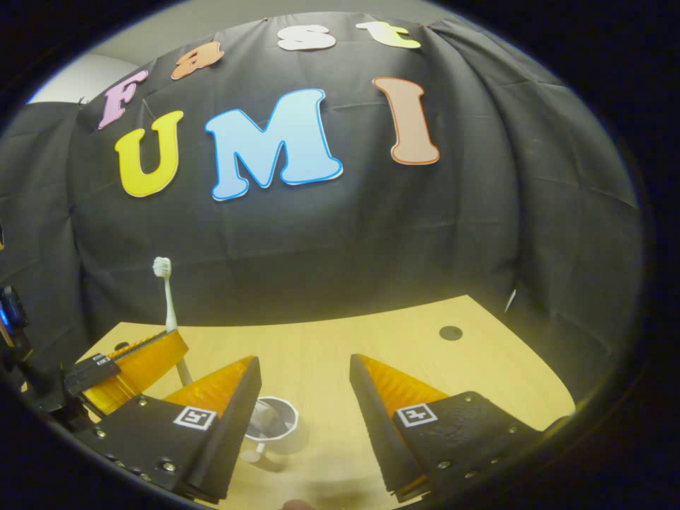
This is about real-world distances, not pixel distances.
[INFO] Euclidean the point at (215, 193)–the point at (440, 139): 25.1 inches
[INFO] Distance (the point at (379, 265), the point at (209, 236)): 18.6 inches
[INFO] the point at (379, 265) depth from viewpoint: 23.2 inches
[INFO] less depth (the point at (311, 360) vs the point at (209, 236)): the point at (311, 360)
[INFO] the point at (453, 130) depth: 19.6 inches
